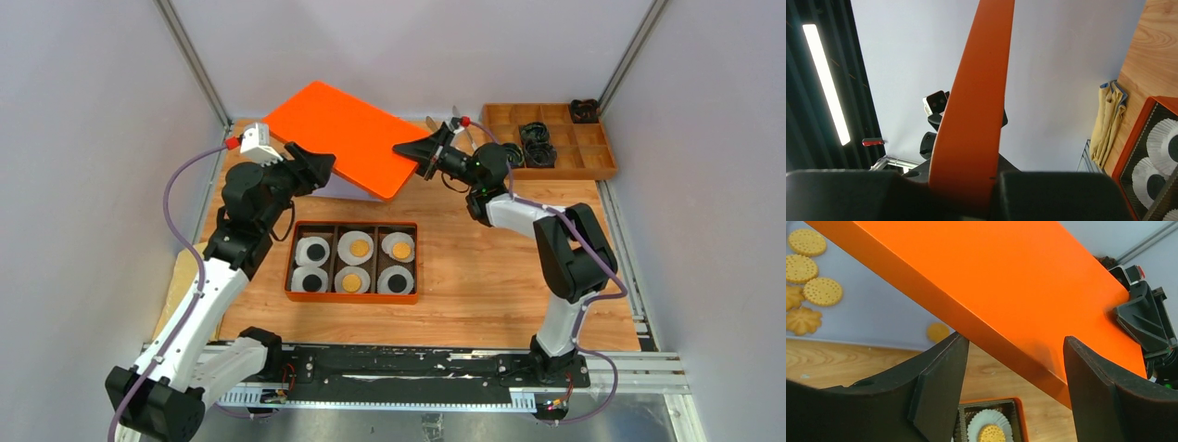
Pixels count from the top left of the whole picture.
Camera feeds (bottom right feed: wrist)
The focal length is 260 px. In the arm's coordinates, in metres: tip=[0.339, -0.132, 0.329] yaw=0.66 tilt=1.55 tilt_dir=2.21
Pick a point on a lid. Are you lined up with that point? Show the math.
Lid: at (985, 268)
Where the gripper would land if lowered vertically: (1014, 338)
Error right in the image ≈ -0.027 m
Error up in the image ≈ 0.036 m
Image right, in the arm's axes = (cos(yaw), sin(yaw)) = (cos(0.66), sin(0.66)) = (0.790, 0.613)
Image up, in the arm's axes = (-sin(yaw), cos(yaw)) = (-0.613, 0.790)
Move = error right * image right + error up * image up = -0.027 * (0.790, 0.613) + 0.036 * (-0.613, 0.790) = (-0.043, 0.012) m
Target = tip + move = (0.339, -0.132) + (-0.043, 0.012) = (0.296, -0.120) m
Distance to move = sqrt((-0.043)^2 + 0.012^2) = 0.045 m
Lined up (within 0.02 m)? 0.045 >= 0.02, so no
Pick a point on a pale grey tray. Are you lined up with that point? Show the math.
Pale grey tray: at (866, 310)
Where the gripper would land if lowered vertically: (1014, 338)
Error right in the image ≈ -0.093 m
Error up in the image ≈ 0.171 m
Image right, in the arm's axes = (cos(yaw), sin(yaw)) = (cos(0.66), sin(0.66)) = (0.790, 0.613)
Image up, in the arm's axes = (-sin(yaw), cos(yaw)) = (-0.613, 0.790)
Move = error right * image right + error up * image up = -0.093 * (0.790, 0.613) + 0.171 * (-0.613, 0.790) = (-0.178, 0.078) m
Target = tip + move = (0.339, -0.132) + (-0.178, 0.078) = (0.161, -0.054) m
Distance to move = sqrt((-0.178)^2 + 0.078^2) = 0.194 m
Lined up (within 0.02 m)? 0.194 >= 0.02, so no
